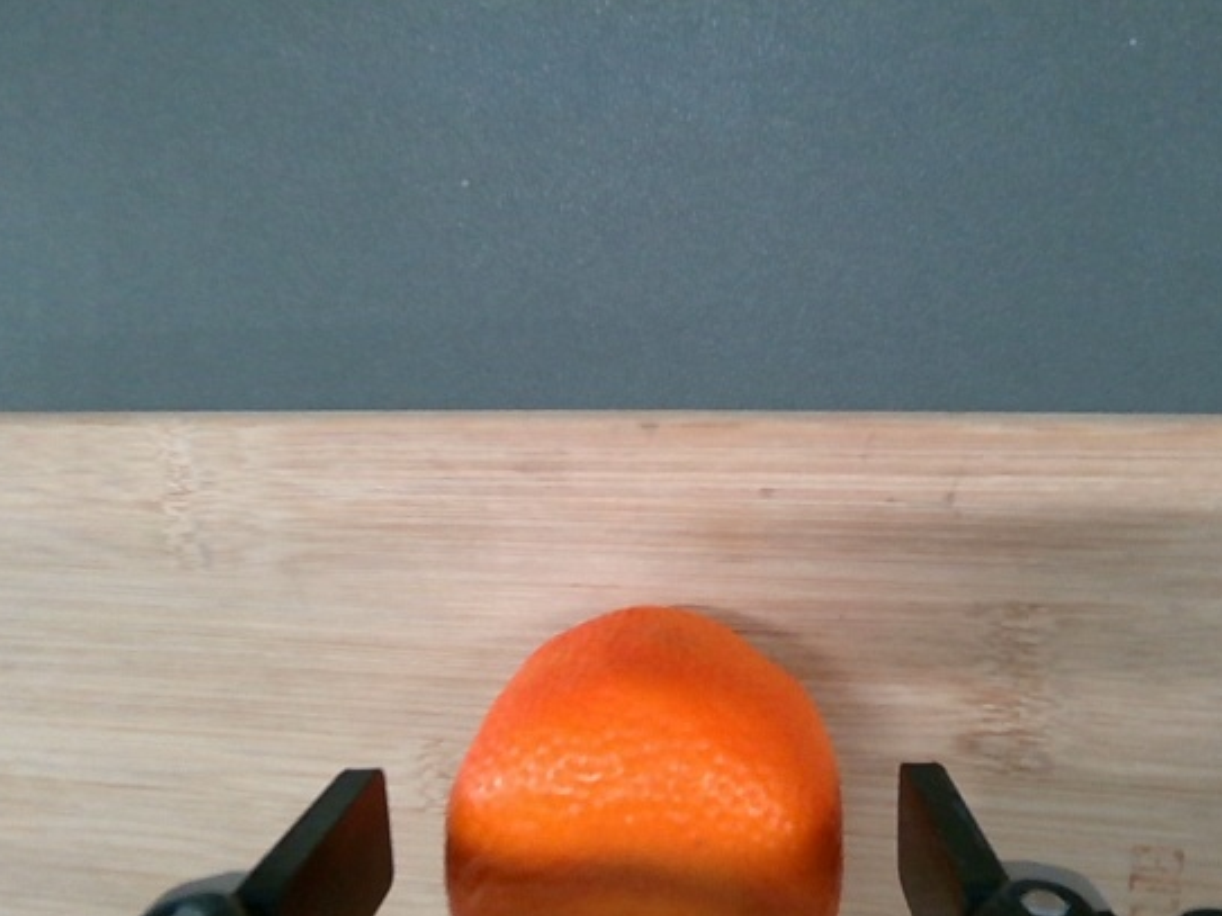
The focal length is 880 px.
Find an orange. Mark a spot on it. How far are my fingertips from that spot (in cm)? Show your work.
Where the fingertips would meet: at (647, 823), depth: about 16.4 cm
Orange: at (642, 820), depth: about 12.6 cm
Forward = object depth - fingertip depth = 12.6 - 16.4 = -3.8 cm
Right of the fingertips: about 0.2 cm
Down from the fingertips: about -1.5 cm
Distance = sqrt(forward^2 + right^2 + down^2) = sqrt((-3.8)^2 + 0.2^2 + (-1.5)^2) = 4.1 cm
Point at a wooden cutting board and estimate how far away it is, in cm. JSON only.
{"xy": [232, 608], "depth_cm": 20.0}
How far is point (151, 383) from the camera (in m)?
0.204
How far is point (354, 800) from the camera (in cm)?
13.7
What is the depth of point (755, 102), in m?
0.171
